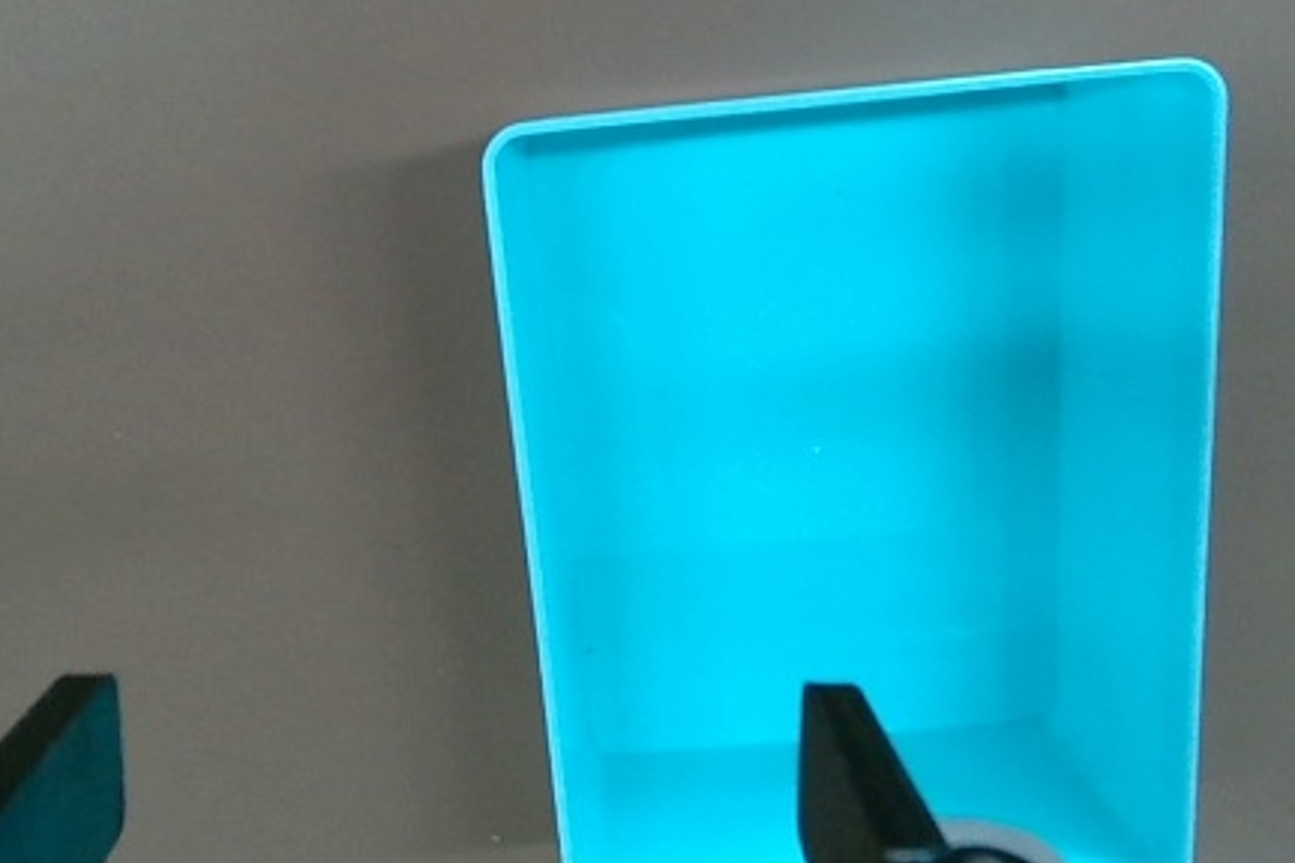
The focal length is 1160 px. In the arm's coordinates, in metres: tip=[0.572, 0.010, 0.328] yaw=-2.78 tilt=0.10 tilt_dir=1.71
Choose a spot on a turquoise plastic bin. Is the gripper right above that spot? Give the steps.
Turquoise plastic bin: pixel (861, 355)
Spot straight below the gripper: (522, 318)
Offset right in the picture ≈ 0.141 m
Offset up in the picture ≈ -0.044 m
Picture right, in the arm's axes = (cos(yaw), sin(yaw)) = (cos(-2.78), sin(-2.78)) = (-0.935, -0.354)
Picture up, in the arm's axes = (-sin(yaw), cos(yaw)) = (0.354, -0.935)
Move = offset right × picture right + offset up × picture up = 0.141 × (-0.935, -0.354) + (-0.044) × (0.354, -0.935) = (-0.147, -0.009) m
Goal = tip + move = (0.572, 0.010) + (-0.147, -0.009) = (0.425, 0.001) m
Length of the move = √((-0.147)² + (-0.009)²) = 0.147 m
Lined up (within 0.02 m)? 0.147 ≥ 0.02, so no
